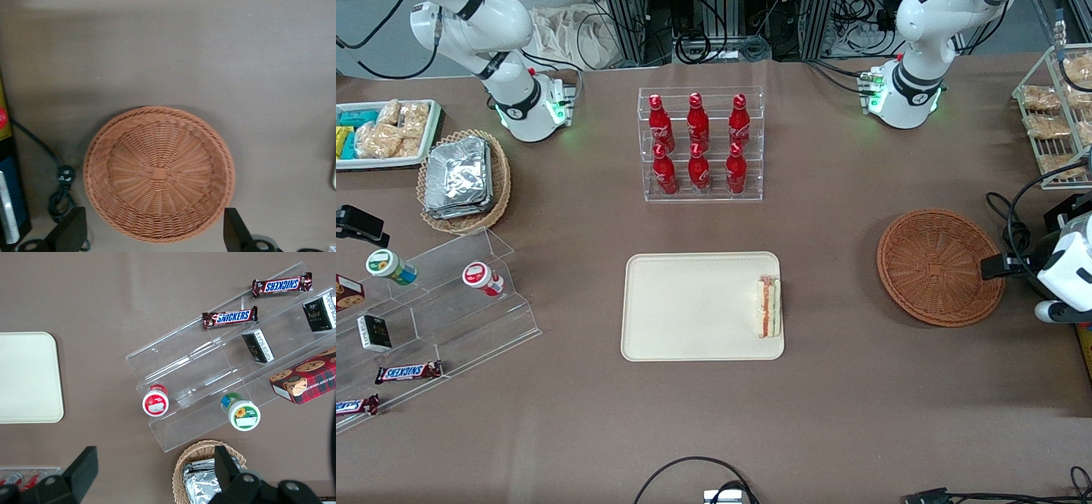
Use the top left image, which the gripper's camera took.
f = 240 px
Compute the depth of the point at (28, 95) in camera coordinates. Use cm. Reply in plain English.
Roughly 47.5 centimetres from the viewpoint.
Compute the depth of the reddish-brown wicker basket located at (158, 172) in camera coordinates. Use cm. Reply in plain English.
Roughly 49.1 centimetres from the viewpoint.
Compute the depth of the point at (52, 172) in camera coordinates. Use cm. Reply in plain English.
Roughly 51.6 centimetres from the viewpoint.
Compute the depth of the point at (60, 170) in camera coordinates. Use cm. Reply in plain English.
Roughly 49.2 centimetres from the viewpoint.
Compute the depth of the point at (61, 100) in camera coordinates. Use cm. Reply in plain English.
Roughly 47.5 centimetres from the viewpoint.
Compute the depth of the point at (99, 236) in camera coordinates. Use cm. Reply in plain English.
Roughly 55.6 centimetres from the viewpoint.
